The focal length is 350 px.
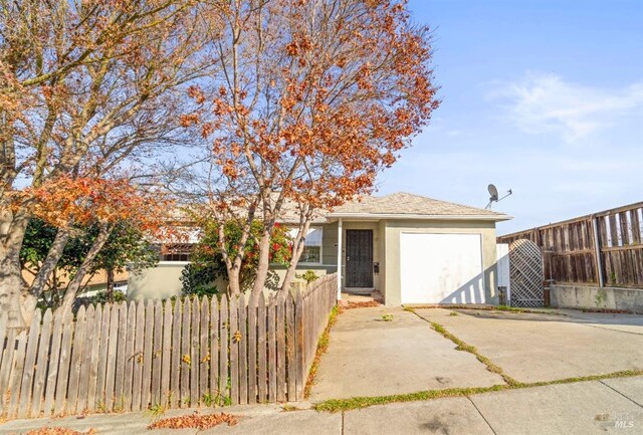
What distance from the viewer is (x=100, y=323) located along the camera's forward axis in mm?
4500

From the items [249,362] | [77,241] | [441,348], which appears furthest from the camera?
[77,241]

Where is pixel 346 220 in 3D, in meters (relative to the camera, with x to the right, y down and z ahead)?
(0.95, 0.12, 13.47)

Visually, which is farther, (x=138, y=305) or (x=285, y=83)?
(x=285, y=83)

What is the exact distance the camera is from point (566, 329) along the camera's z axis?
745 cm

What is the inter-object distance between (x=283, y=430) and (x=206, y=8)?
7250mm

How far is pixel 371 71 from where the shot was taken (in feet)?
22.4

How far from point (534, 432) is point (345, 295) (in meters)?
9.72

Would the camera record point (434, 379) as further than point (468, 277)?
No

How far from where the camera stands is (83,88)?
22.9ft

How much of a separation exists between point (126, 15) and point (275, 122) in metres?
3.00

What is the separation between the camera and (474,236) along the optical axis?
12.5 meters

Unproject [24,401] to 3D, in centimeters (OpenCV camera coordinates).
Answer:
(-368, 228, 431)

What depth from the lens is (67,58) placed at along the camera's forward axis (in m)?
5.65

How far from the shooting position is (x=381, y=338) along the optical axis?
23.4 feet

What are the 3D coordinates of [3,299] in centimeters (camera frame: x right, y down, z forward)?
(-536, 139, 587)

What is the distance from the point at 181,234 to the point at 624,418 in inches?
315

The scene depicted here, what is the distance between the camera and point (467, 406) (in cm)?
386

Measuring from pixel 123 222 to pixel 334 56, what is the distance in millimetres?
6264

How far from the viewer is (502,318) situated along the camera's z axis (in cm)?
920

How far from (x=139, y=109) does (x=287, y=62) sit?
3.45 metres

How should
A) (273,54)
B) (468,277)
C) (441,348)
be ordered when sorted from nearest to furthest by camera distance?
(441,348), (273,54), (468,277)

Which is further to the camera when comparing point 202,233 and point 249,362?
point 202,233
